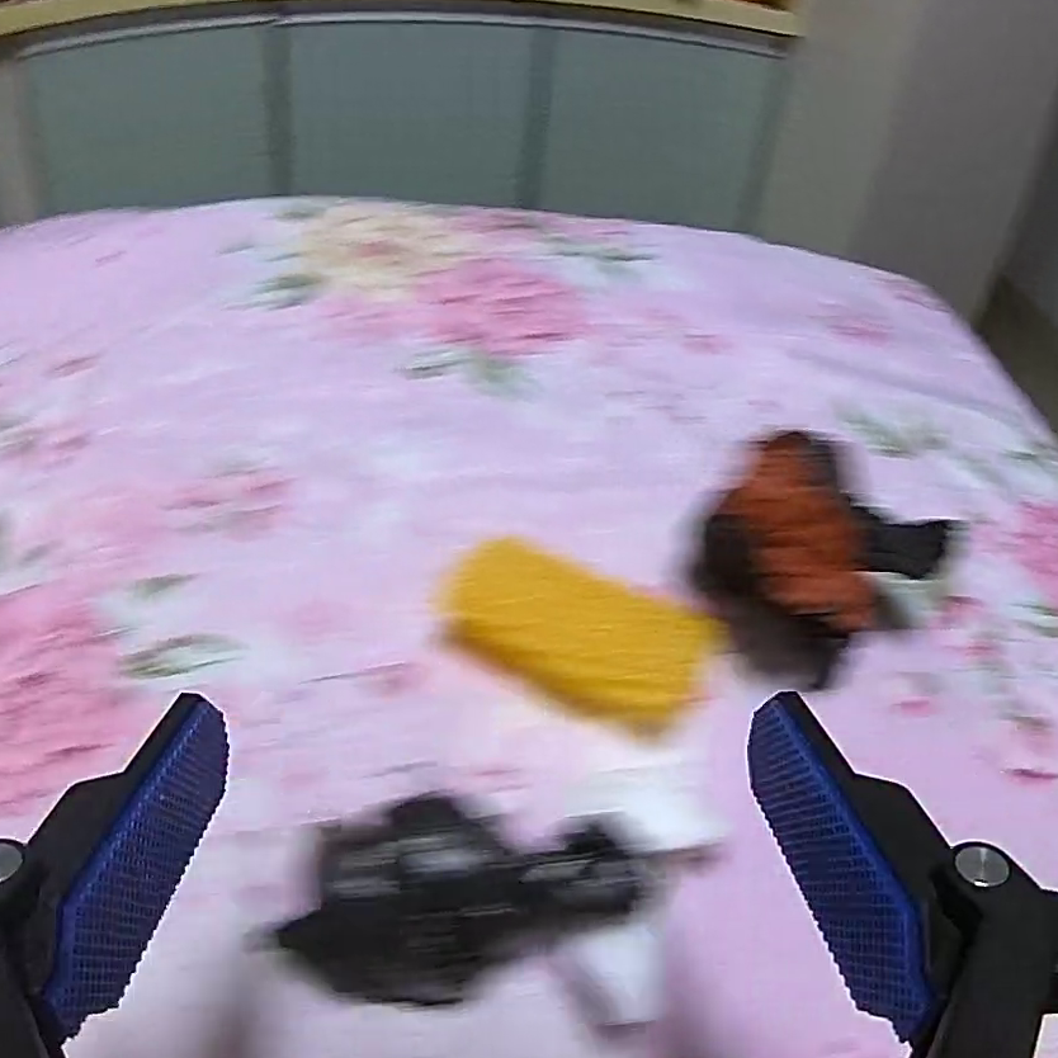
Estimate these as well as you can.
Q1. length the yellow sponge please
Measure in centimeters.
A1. 7.6 centimetres

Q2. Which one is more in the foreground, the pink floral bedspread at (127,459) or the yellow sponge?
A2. The yellow sponge

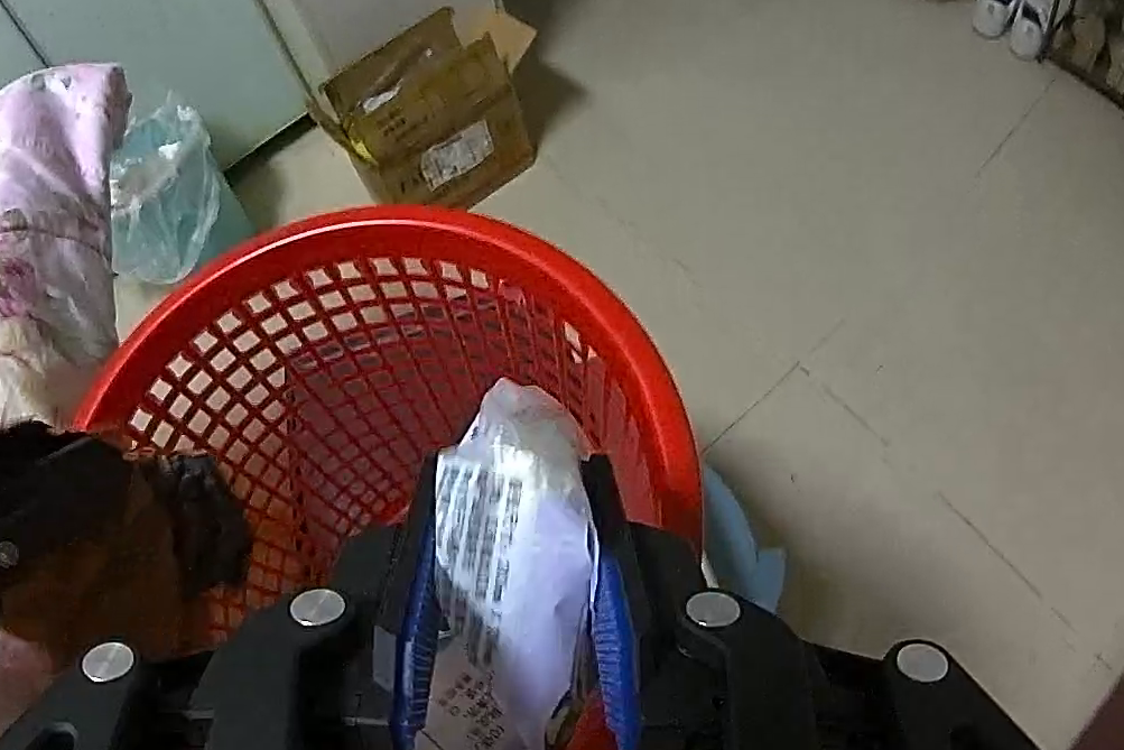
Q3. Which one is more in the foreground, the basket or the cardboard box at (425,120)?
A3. The basket

